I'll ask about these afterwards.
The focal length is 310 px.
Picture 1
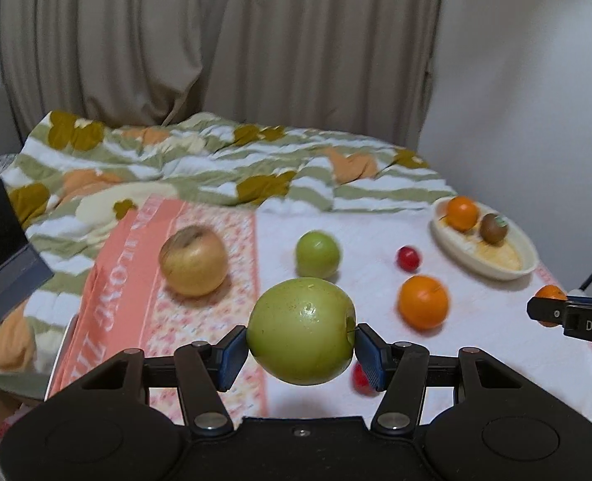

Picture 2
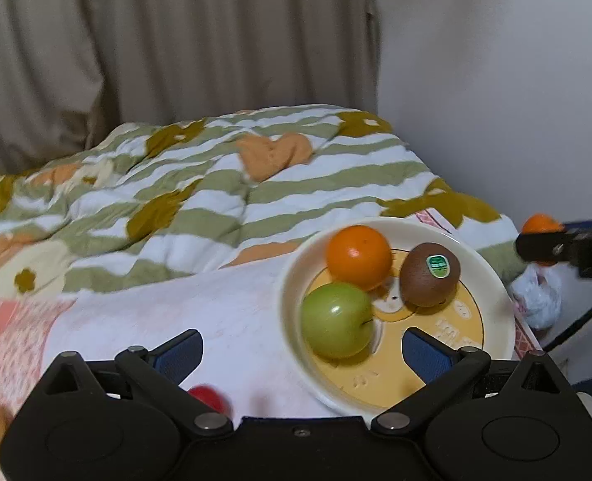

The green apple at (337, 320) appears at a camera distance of 20.7 centimetres.
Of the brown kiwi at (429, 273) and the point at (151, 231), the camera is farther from the point at (151, 231).
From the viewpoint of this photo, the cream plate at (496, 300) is 22.8 centimetres away.
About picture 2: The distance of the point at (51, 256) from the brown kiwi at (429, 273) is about 76.7 centimetres.
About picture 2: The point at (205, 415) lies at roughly 6.1 centimetres from the camera.
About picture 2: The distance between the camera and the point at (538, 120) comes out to 51.1 centimetres.
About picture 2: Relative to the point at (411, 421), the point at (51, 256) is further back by 51.0 centimetres.
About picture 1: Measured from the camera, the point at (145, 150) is 94.8 centimetres away.
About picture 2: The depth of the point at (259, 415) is 19.9 centimetres.
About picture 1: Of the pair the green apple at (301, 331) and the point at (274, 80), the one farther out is the point at (274, 80).
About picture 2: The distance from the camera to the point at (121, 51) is 90.2 centimetres.
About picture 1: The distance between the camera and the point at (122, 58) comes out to 101.8 centimetres.
